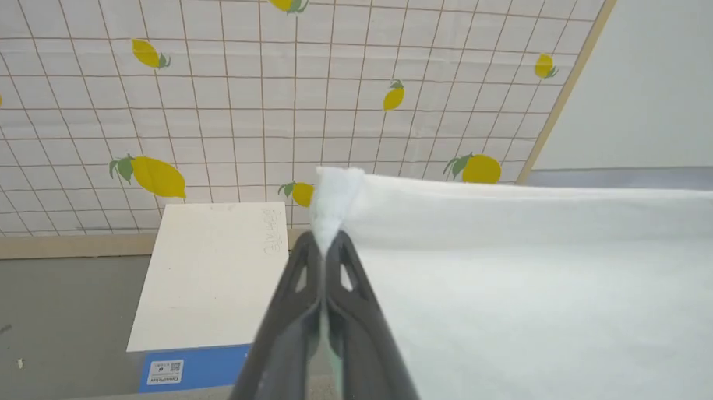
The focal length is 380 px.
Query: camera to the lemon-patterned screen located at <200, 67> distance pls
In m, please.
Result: 0.53
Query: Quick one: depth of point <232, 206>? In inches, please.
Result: 27
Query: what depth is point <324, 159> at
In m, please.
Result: 0.68
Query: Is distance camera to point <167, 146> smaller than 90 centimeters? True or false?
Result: true
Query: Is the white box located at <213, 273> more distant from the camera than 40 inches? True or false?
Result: false
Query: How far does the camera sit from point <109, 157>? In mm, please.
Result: 587
